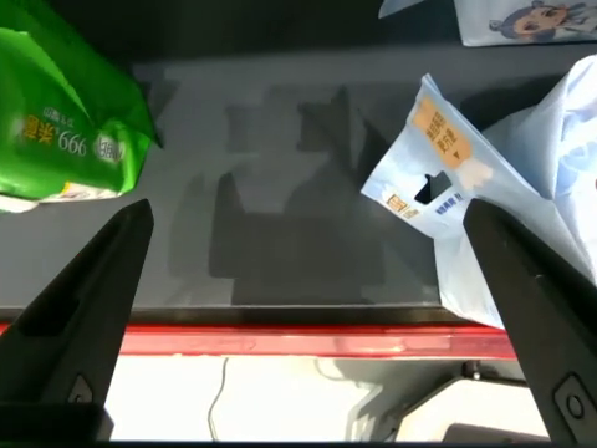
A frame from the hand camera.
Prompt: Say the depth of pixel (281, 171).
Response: 20.7 cm.

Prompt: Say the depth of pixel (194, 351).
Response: 20.5 cm.

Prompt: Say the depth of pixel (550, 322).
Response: 8.6 cm.

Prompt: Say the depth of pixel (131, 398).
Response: 109.9 cm.

